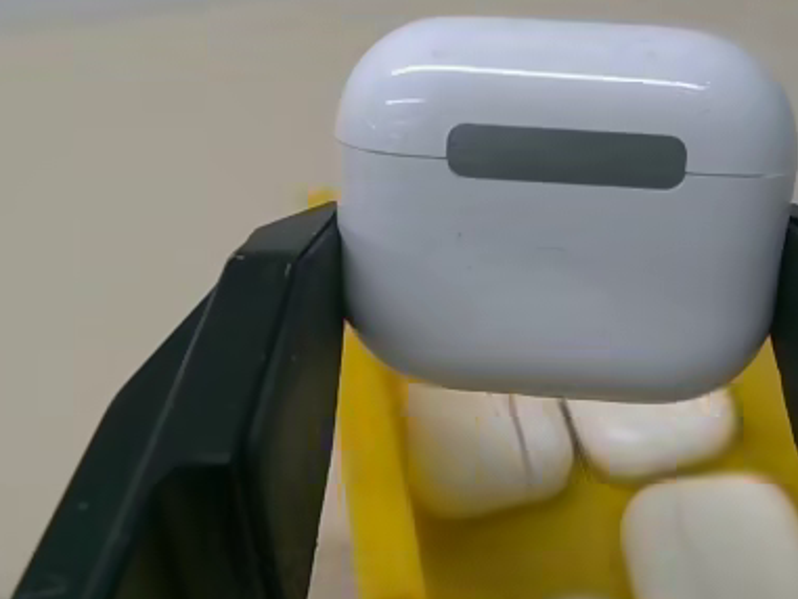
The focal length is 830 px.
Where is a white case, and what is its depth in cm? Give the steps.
Pixel: (566, 191)
Edge pixels: (342, 198), (786, 220)
Span in the image = √((786 − 342)² + (220 − 198)²) = 445 px
Real span ≈ 4.7 cm
Depth = focal length × real span / span in the image = 830 × 4.7 / 445 = 8.8 cm
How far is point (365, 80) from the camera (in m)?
0.086
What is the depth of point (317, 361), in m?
0.084
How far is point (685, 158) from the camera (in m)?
0.082
